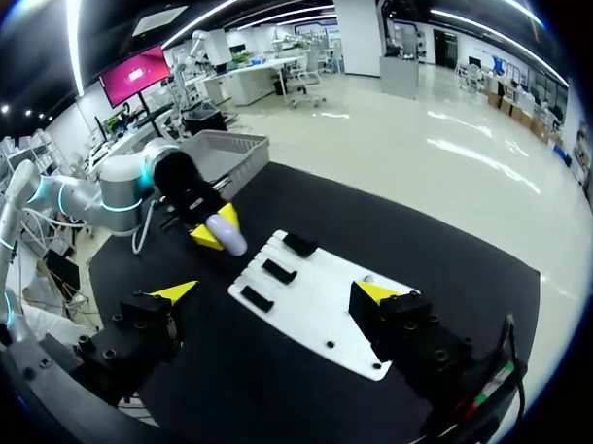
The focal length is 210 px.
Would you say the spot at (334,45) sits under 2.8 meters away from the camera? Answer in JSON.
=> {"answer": false}
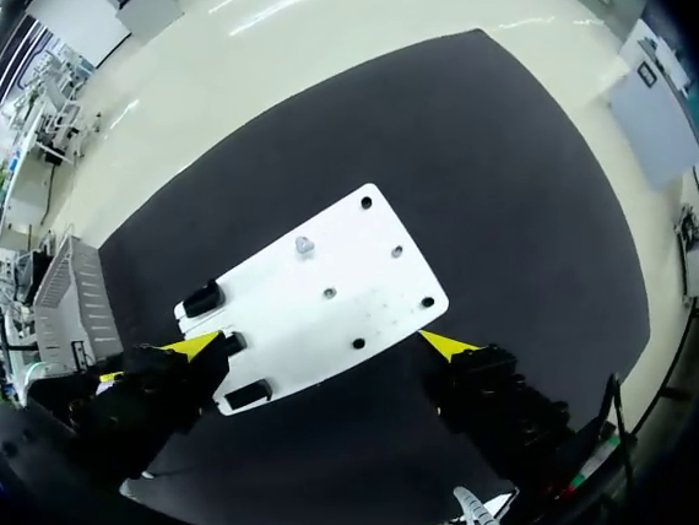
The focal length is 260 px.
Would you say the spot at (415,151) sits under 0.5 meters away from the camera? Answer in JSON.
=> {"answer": true}
